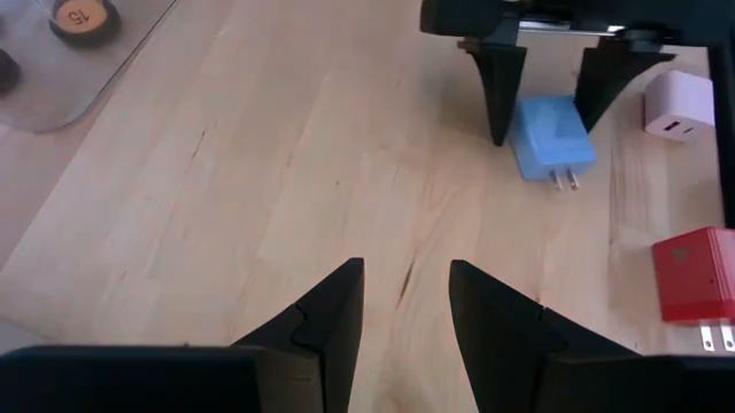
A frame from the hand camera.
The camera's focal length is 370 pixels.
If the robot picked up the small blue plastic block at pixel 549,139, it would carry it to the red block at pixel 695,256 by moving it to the right in the frame.
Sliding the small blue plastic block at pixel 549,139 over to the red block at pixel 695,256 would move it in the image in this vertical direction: down.
